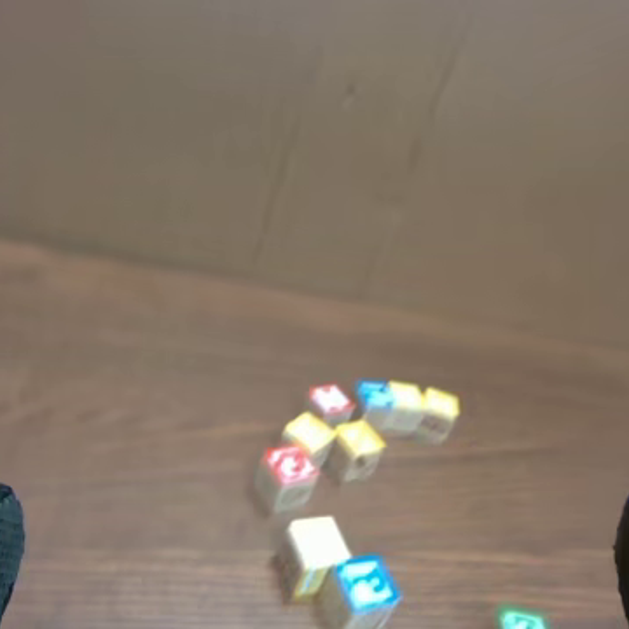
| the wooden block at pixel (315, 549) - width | 4 centimeters. |
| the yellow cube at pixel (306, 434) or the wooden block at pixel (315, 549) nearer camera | The wooden block. |
